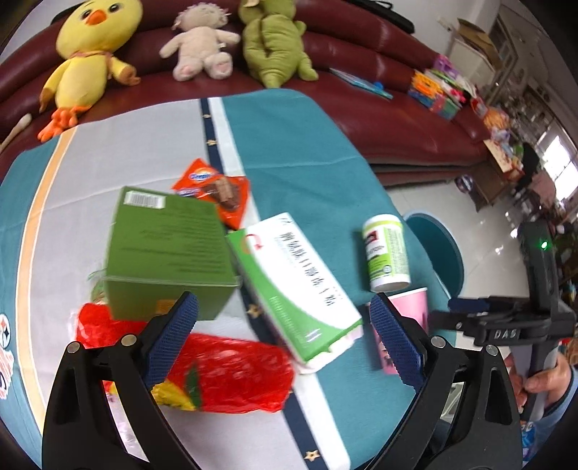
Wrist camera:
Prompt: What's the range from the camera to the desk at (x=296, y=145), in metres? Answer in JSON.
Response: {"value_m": 0.36}

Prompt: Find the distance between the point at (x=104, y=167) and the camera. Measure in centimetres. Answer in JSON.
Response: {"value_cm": 26}

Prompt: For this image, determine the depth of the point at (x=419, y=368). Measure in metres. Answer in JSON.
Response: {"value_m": 0.06}

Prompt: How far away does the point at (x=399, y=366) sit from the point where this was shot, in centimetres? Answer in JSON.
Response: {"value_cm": 7}

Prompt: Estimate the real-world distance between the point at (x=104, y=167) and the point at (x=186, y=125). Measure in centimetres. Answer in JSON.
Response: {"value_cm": 16}

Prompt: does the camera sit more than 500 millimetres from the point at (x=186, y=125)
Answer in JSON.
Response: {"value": false}

